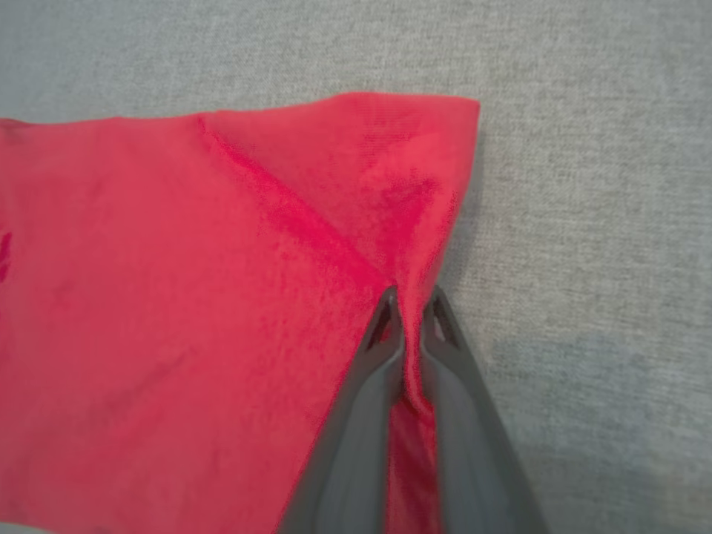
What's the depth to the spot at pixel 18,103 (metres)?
~0.212 m.

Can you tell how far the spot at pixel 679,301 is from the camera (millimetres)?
~83 mm.

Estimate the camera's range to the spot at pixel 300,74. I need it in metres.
~0.139 m.

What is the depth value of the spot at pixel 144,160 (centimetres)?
~14.9 cm.

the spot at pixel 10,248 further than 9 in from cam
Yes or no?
No.

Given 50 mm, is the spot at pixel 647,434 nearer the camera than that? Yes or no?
No.

